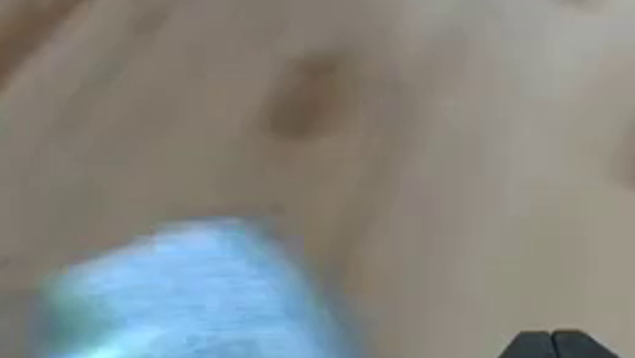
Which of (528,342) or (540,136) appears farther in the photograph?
(540,136)

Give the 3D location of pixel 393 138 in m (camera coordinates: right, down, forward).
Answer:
(0.023, -0.012, 0.237)

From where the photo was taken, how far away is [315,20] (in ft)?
0.839

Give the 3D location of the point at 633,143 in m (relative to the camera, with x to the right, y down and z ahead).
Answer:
(0.107, -0.013, 0.257)

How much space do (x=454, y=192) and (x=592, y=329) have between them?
0.185 ft

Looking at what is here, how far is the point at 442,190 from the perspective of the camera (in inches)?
9.08

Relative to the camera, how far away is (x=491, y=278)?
0.218m

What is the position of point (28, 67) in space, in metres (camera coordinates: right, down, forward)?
(-0.072, -0.028, 0.225)

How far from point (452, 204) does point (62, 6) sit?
0.120m

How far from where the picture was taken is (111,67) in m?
0.231

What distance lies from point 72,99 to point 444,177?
10.1 centimetres

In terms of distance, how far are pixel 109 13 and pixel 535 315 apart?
146mm

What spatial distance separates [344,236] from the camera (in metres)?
0.216

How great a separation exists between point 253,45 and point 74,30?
4.7cm

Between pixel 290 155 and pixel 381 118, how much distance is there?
1.24 inches

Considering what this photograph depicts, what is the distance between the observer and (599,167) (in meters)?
0.248

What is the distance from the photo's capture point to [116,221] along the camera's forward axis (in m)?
0.206

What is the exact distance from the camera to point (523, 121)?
252 millimetres

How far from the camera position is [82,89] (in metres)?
0.225
